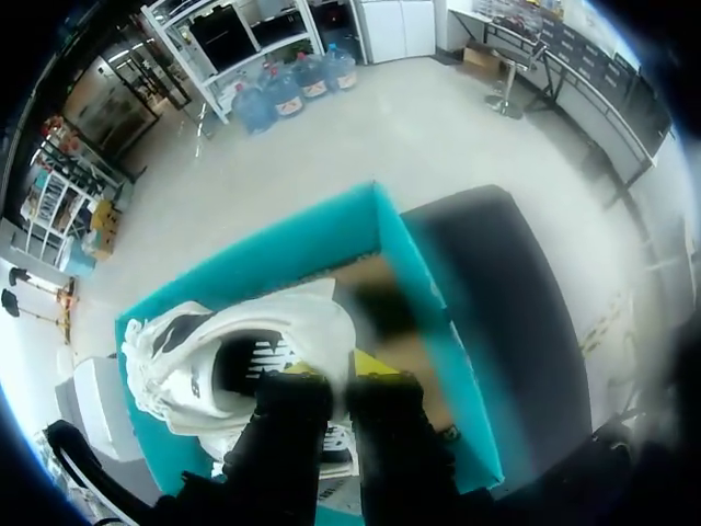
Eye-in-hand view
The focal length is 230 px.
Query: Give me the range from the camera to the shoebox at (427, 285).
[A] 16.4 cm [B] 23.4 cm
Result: [A] 16.4 cm
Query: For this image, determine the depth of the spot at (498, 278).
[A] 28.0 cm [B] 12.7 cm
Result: [A] 28.0 cm
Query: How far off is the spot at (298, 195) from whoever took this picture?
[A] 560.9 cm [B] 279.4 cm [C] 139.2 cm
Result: [C] 139.2 cm
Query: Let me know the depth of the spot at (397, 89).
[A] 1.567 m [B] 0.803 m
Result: [A] 1.567 m
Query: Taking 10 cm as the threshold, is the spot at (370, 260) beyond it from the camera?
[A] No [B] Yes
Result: [B] Yes
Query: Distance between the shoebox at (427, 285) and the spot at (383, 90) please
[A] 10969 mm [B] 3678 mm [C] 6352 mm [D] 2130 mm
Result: [D] 2130 mm
